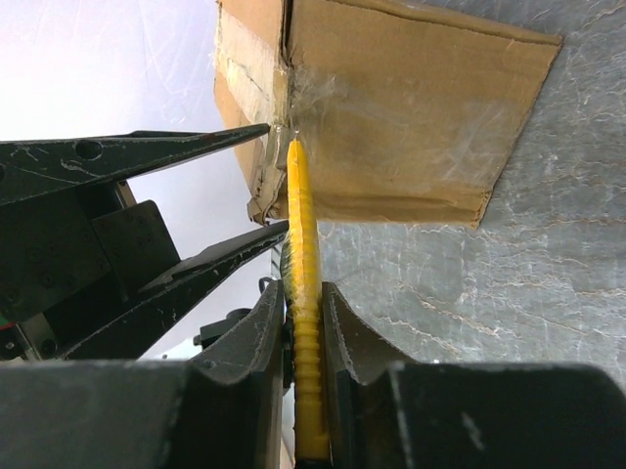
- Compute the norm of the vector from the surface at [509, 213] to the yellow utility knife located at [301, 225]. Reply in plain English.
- The yellow utility knife located at [301, 225] lies at a distance from the surface at [509, 213] of about 150 millimeters.
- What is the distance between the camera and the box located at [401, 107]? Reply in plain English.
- The estimated depth of the box located at [401, 107] from the camera is 174 millimeters.
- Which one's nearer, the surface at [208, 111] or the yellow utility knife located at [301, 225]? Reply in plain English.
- Of the surface at [208, 111] and the yellow utility knife located at [301, 225], the one in front from the camera's view is the yellow utility knife located at [301, 225].
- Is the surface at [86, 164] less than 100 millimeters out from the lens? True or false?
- false
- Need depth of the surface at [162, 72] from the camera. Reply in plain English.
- The distance from the camera to the surface at [162, 72] is 587 millimeters.
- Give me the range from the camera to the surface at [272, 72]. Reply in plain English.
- From the viewpoint of this photo, the surface at [272, 72] is 160 millimeters away.
